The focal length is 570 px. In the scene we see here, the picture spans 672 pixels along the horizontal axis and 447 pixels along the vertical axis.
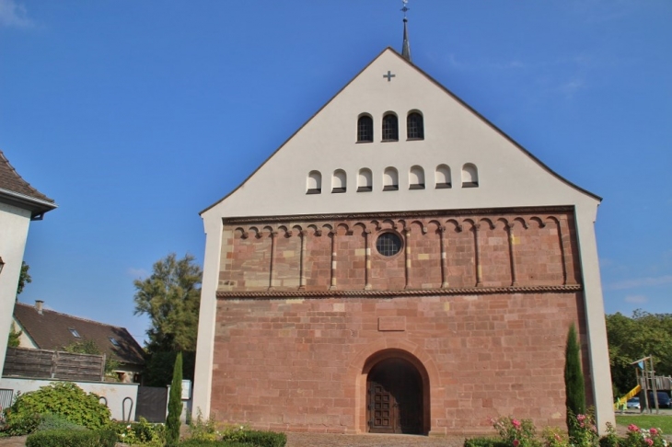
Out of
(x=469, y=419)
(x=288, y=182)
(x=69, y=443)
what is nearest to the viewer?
(x=69, y=443)

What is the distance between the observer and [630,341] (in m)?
49.5

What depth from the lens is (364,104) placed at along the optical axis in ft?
66.0

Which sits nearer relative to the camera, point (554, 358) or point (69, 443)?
point (69, 443)

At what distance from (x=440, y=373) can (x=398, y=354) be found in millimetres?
1512

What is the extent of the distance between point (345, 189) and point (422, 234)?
3064mm

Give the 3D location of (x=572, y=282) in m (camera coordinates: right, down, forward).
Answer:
(7.16, 1.80, 17.22)

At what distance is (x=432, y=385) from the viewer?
666 inches

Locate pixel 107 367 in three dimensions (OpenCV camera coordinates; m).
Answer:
(-13.71, 8.63, 34.00)

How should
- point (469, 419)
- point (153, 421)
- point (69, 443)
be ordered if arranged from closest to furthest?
point (69, 443), point (469, 419), point (153, 421)

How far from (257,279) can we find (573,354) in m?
9.99

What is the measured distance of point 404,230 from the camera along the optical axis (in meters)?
18.6

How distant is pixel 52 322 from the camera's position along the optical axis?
1512 inches

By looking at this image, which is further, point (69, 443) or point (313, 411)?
point (313, 411)

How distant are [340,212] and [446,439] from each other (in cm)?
775

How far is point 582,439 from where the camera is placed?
1184cm

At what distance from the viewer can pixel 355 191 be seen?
19.3 m

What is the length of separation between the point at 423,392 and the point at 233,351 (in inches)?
244

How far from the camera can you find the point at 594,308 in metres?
16.7

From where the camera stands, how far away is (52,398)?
47.9 ft

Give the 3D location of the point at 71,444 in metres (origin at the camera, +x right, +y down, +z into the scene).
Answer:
(-4.97, 4.15, 10.65)

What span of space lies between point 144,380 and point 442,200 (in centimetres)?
3052

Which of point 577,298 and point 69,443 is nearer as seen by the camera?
point 69,443
